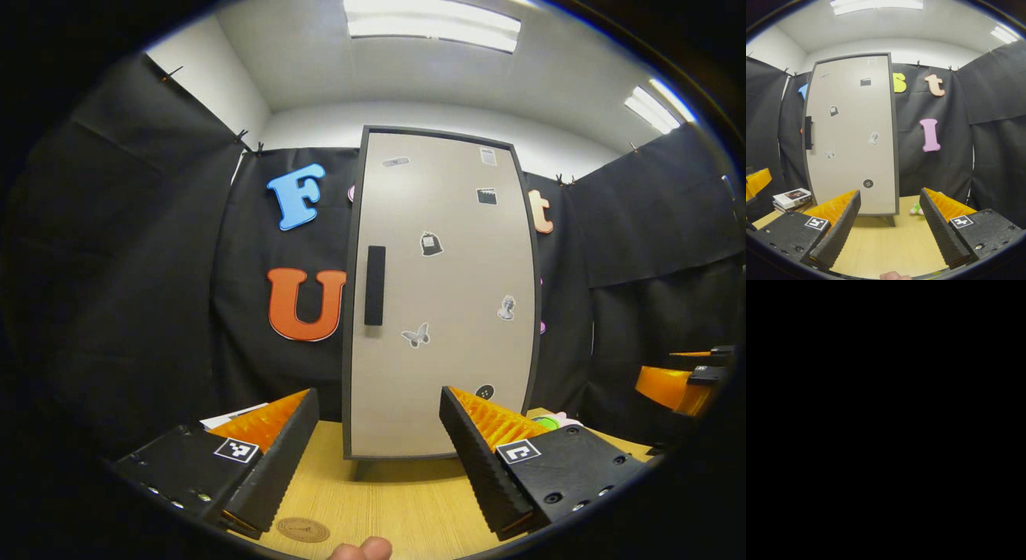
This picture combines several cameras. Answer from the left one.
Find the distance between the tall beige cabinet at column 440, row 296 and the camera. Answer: Roughly 0.413 meters.
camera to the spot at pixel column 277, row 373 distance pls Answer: Roughly 0.784 meters.
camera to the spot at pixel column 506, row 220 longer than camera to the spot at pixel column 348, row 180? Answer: No.
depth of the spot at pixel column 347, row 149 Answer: Roughly 1.073 meters.
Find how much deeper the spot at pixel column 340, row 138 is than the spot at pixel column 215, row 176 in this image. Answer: Roughly 0.353 meters.
